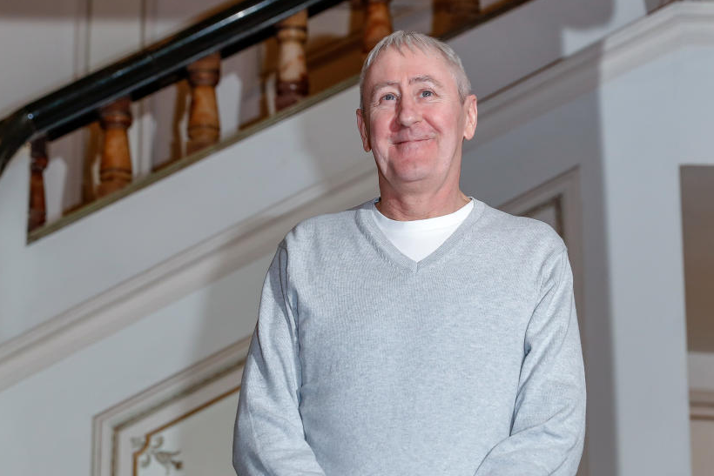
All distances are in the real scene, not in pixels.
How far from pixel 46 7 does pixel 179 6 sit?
0.67 meters

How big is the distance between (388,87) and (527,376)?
19.5 inches

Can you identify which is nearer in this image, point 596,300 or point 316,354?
point 316,354

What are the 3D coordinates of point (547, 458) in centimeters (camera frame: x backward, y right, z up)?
(-190, 28, -32)

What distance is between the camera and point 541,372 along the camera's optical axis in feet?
6.47

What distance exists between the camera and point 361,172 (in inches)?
182

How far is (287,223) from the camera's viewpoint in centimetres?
458

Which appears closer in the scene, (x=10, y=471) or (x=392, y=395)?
(x=392, y=395)

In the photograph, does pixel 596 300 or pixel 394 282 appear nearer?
pixel 394 282

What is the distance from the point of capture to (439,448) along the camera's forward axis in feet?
6.24

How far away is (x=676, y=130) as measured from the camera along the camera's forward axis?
15.4ft

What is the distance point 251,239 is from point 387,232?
2.48m

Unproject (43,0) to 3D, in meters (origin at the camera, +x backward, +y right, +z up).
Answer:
(-6.86, -1.59, 1.21)

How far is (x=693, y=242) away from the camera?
5.48 m

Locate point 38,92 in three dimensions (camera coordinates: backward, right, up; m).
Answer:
(-6.73, -1.59, 0.72)

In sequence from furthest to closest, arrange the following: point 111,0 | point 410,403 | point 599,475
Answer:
1. point 111,0
2. point 599,475
3. point 410,403

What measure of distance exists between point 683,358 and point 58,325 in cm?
212

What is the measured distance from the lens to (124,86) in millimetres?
4749

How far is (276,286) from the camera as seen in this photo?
2.15m

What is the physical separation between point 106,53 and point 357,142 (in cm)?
254

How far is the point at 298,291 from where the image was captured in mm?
2092

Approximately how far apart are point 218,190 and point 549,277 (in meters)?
2.80

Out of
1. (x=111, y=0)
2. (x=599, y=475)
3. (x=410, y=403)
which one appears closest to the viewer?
(x=410, y=403)
